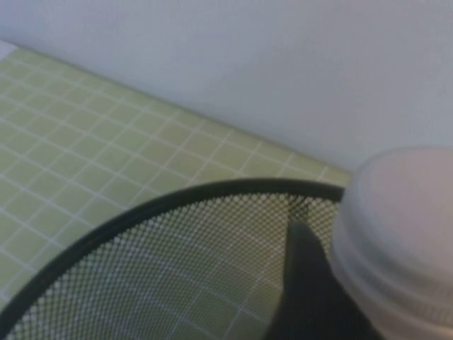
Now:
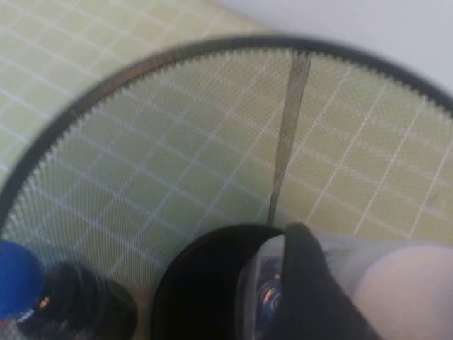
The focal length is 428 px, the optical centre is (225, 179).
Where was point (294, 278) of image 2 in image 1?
on the gripper
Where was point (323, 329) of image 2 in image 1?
on the gripper
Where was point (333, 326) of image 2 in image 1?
on the gripper
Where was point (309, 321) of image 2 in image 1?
on the gripper
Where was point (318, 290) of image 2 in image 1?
on the gripper
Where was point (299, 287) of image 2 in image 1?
on the gripper
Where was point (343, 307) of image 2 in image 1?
on the gripper
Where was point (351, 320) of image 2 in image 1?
on the gripper
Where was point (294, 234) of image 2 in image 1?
on the gripper
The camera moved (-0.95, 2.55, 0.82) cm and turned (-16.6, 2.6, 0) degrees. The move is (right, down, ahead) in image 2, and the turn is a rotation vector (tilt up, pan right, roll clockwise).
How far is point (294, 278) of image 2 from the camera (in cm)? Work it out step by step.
Same point in image 1: it moves with the camera, so can't triangulate
Estimated depth ≈ 8.7 cm
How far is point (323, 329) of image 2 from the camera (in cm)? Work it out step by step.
Same point in image 1: it moves with the camera, so can't triangulate
Estimated depth ≈ 6.9 cm
